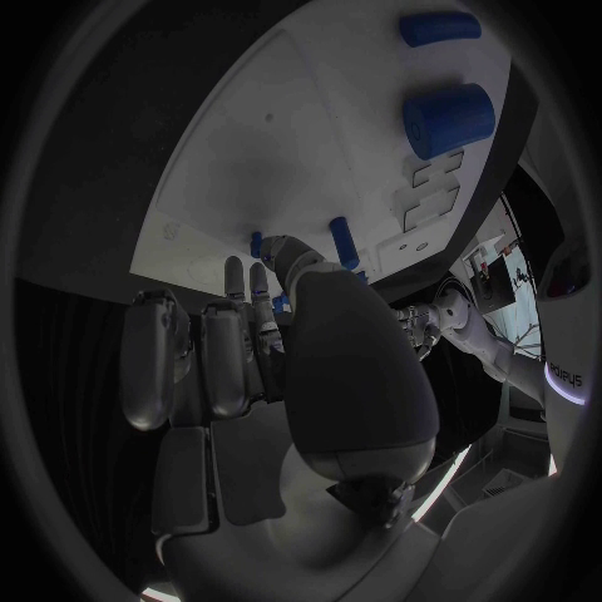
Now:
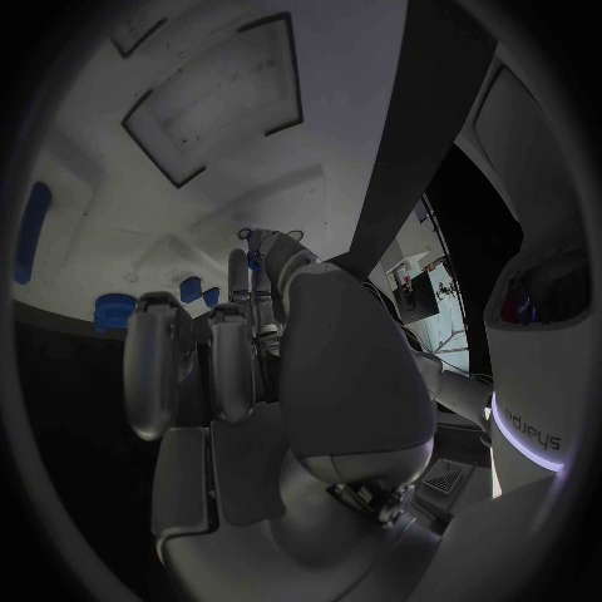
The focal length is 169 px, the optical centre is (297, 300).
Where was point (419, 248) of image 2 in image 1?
[494, 232]
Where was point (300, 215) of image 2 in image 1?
[428, 235]
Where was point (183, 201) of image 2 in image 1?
[385, 231]
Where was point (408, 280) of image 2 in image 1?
[484, 266]
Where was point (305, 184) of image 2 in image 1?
[436, 222]
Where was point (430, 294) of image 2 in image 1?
[506, 281]
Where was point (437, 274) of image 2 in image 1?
[513, 258]
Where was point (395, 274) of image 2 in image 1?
[472, 260]
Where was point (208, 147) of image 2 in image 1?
[418, 218]
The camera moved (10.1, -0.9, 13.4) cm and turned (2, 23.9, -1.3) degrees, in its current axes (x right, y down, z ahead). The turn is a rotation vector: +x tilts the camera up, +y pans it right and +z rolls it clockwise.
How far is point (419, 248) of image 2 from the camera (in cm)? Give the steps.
Same point in image 1: (494, 232)
Lens distortion: too large to triangulate
Depth by eye ≈ 139.8 cm
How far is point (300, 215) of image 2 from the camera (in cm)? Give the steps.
Same point in image 1: (428, 235)
Lens distortion: too large to triangulate
Depth by eye ≈ 14.2 cm
